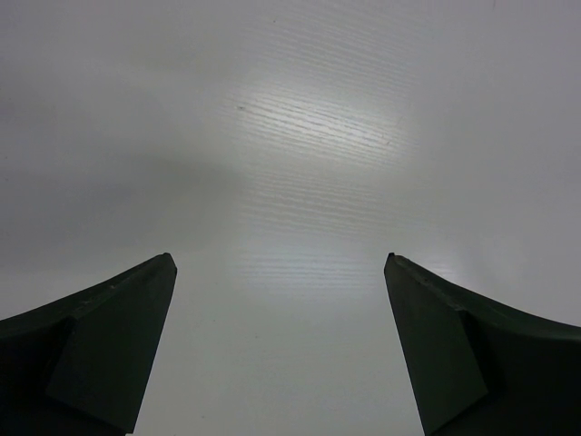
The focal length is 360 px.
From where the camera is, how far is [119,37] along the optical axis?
19.5cm

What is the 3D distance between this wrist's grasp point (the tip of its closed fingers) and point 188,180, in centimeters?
11.3

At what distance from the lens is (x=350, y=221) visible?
0.29 meters

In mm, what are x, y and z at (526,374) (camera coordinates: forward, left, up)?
(60, -40, -27)

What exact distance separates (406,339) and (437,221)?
0.712ft

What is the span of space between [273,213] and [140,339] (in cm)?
15.5

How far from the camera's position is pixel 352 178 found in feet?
0.90

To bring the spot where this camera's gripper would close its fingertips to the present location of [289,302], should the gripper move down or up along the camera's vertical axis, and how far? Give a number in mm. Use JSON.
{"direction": "down", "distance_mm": 51}

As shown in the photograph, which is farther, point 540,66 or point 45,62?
point 540,66

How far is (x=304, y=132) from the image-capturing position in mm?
249

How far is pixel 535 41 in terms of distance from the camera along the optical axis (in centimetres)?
29.1

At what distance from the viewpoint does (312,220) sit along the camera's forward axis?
0.28 metres

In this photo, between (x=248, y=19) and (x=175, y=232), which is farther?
(x=175, y=232)

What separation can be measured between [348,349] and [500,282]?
0.18 m

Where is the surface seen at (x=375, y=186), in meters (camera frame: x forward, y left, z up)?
(0.284, -0.065, 0.025)

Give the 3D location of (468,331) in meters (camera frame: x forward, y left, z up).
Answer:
(0.080, -0.040, -0.026)

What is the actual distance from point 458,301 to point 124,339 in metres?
0.10

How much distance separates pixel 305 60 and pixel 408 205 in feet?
0.48

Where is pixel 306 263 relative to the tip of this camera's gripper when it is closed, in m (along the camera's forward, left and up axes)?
(0.136, -0.017, -0.018)

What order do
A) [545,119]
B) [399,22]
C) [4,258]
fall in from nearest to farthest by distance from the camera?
[4,258]
[399,22]
[545,119]

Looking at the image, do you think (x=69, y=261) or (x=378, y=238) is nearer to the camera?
(x=69, y=261)

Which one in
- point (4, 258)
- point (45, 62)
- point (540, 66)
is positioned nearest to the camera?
point (45, 62)

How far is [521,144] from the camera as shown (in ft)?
1.06

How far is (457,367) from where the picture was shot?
0.09 metres

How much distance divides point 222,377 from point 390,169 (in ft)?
0.72

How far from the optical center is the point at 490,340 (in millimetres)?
71

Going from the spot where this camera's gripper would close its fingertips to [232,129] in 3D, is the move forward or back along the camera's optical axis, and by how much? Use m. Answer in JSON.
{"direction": "forward", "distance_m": 0.083}
